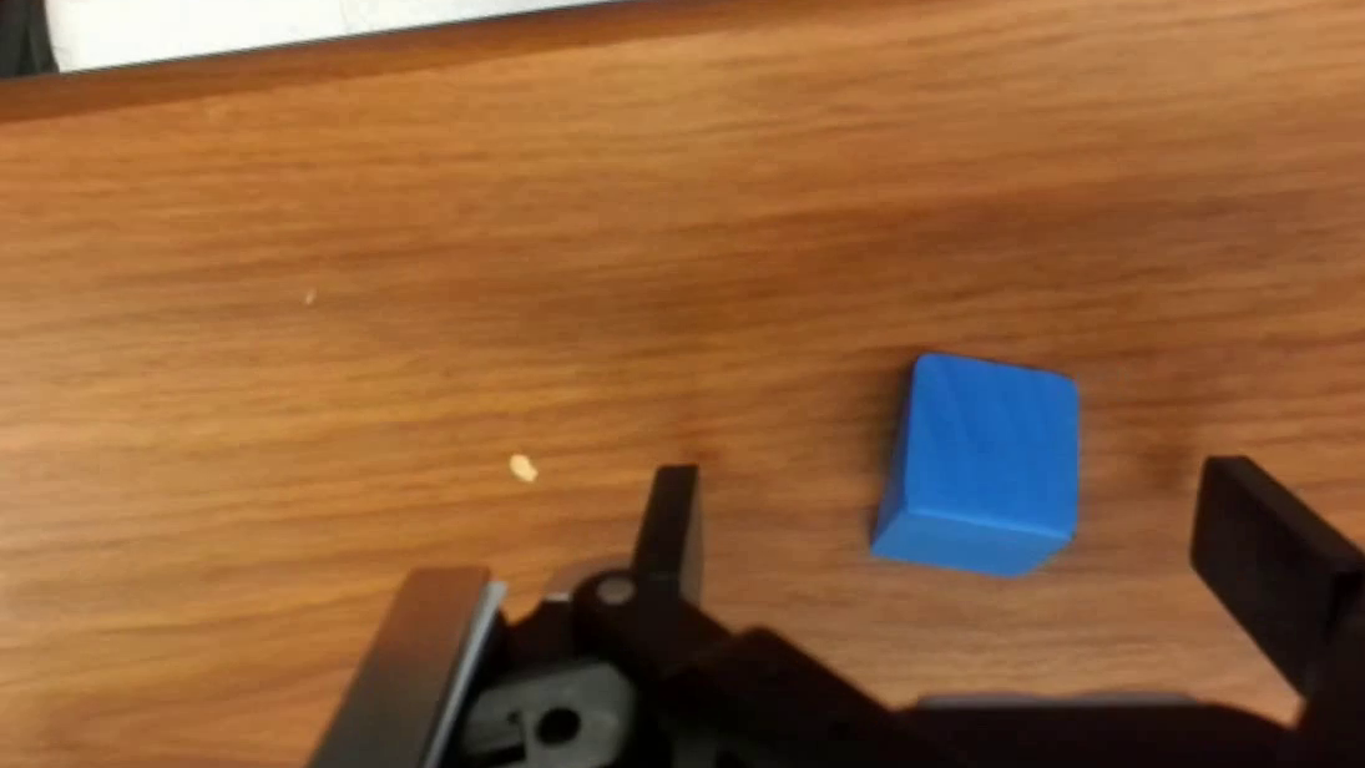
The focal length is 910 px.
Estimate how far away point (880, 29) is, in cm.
15.0
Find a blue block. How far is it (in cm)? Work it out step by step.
Location: (991, 458)
Edges: (968, 569), (1002, 363)
Size in the image = √((1002 - 968)² + (569 - 363)²) = 209 px
Physical size ≈ 3.9 cm
Distance from the camera = focal length · physical size / size in the image = 910 · 3.9 / 209 = 17.0 cm
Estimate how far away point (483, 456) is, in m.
0.173
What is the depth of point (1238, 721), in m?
0.094
